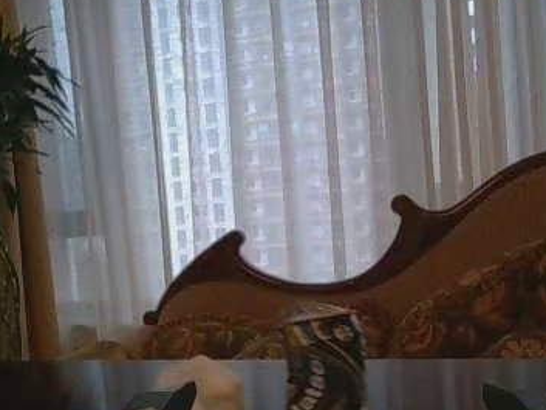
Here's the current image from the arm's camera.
lens-to-spot at (342, 99) distance = 250 cm.
distance camera to the spot at (274, 71) = 258 cm.
measured depth of the spot at (87, 67) = 285 cm.
